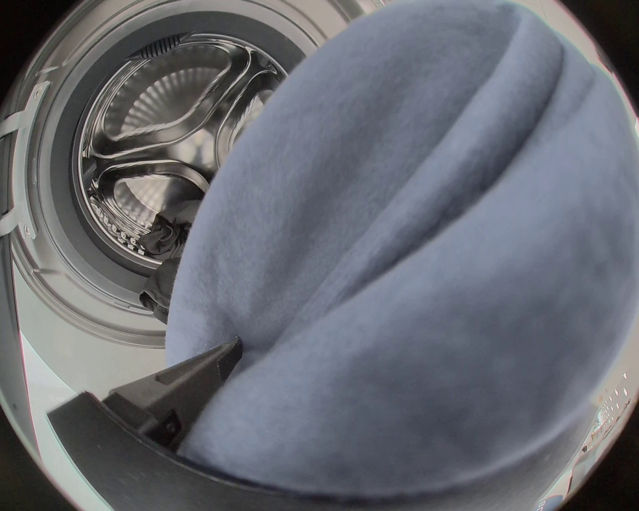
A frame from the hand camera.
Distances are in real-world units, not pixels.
straight-line distance the spot at <204, 129> to the spot at <249, 103>: 120 millimeters
the spot at <218, 112> depth value: 253 millimeters
the spot at <228, 133> z-depth: 298 millimeters
depth reading for the spot at <210, 141>: 283 millimeters
greater camera distance (the spot at <180, 227>, the spot at <249, 103>): the spot at <249, 103>
